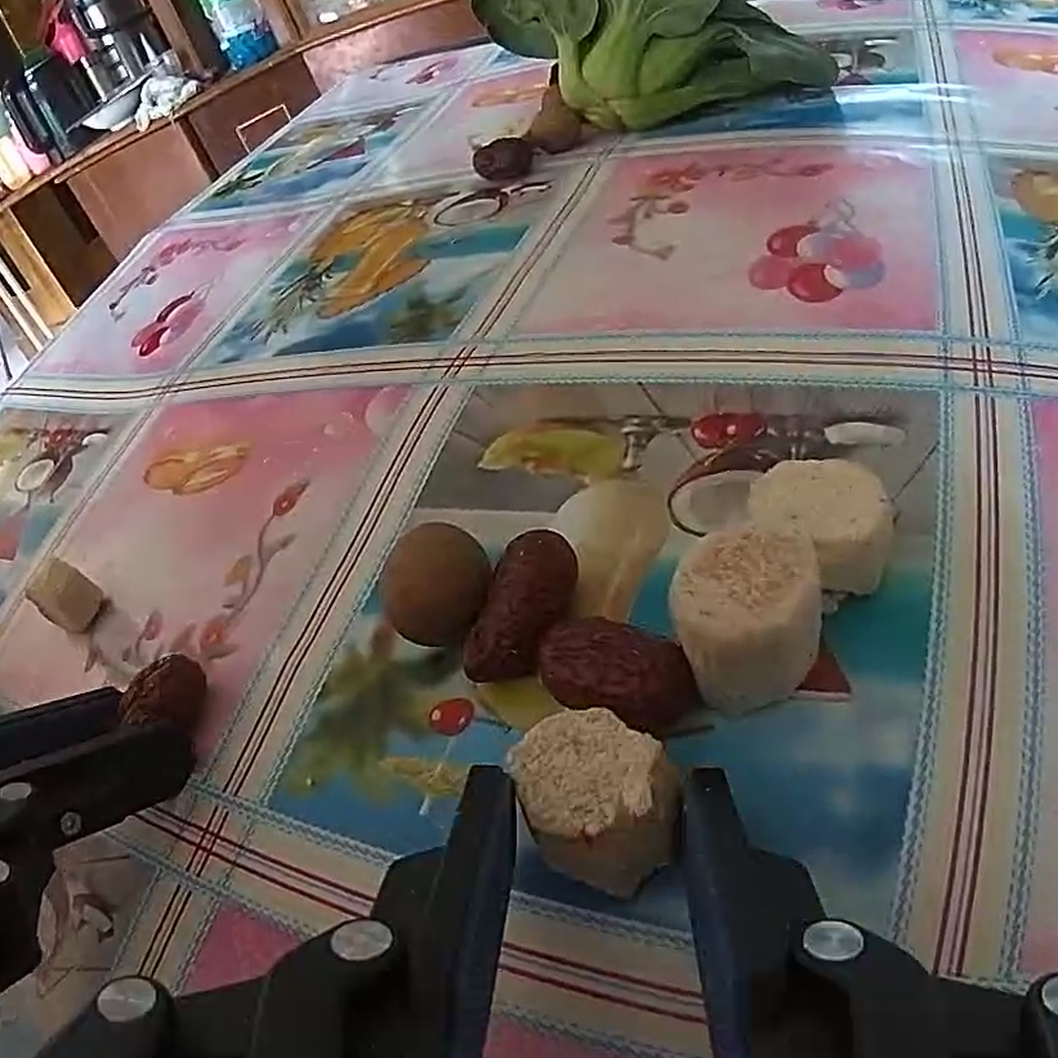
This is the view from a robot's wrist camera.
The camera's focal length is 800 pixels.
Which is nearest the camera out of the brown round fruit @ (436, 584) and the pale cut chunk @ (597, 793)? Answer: pale cut chunk
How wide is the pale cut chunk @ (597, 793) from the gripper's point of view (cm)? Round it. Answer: 2
